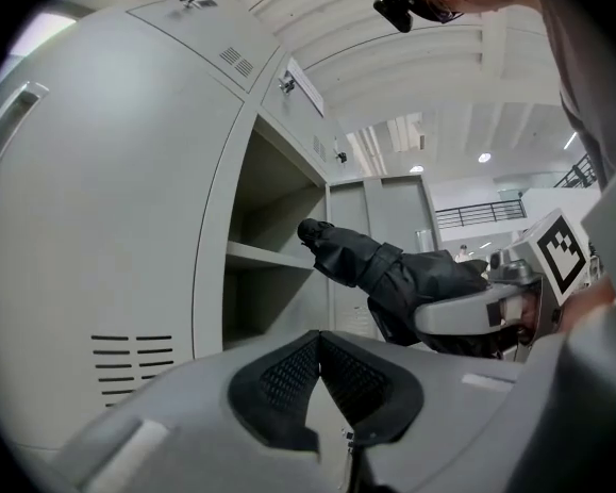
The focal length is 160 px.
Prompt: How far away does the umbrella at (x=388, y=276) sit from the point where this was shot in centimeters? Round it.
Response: 15

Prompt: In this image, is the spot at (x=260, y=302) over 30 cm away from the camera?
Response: Yes

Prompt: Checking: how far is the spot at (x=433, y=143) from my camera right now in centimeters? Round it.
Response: 325

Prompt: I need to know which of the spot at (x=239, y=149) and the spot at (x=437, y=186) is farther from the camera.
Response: spot at (x=437, y=186)

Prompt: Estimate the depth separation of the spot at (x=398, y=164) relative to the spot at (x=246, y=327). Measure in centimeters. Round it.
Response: 374

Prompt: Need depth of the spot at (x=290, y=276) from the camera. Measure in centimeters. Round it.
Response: 45

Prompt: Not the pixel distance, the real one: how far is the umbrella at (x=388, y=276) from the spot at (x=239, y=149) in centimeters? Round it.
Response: 24

